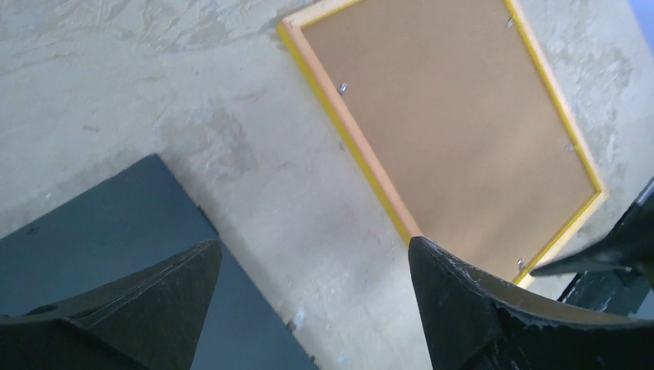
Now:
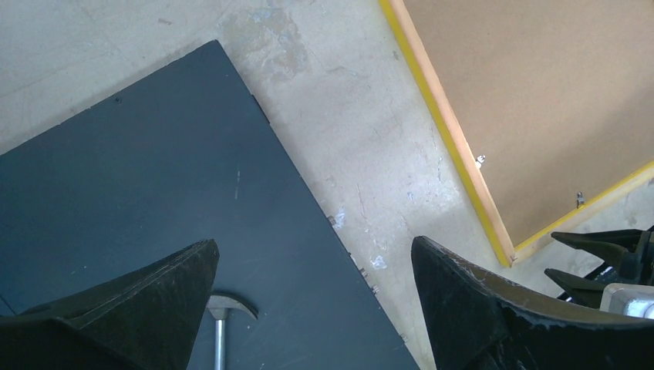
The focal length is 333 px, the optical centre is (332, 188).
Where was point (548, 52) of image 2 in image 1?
[474, 133]
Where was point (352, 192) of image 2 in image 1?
[310, 288]
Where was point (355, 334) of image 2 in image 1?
out of view
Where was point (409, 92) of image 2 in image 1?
[357, 181]
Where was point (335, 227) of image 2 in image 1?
[295, 331]
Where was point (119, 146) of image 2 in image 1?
[33, 286]
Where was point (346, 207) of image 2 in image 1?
[305, 305]
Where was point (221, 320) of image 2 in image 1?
out of view
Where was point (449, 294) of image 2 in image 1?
on the gripper
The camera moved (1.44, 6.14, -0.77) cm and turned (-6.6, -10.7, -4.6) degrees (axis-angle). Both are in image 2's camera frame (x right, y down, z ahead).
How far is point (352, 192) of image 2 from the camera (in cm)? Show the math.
Match in image 1: (310, 288)
Lens distortion: small
With the camera's turn undone = (310, 288) rotated by (6.6, 10.7, 4.6) degrees = (366, 248)
Disparity in y = 248 − 192 = 56 px
Pixels from centre = 248 − 188 = 60 px
Depth = (focal length × move down − pixels from centre × move ahead) / disparity = (333 × 6.14 − 60 × (-0.77)) / 56 = (2044.62 − (-46.2)) / 56 = 2090.82 / 56 = 37.3 cm
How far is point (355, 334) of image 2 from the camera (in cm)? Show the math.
Match in image 1: out of view, so can't triangulate
Estimated depth ≈ 33.6 cm
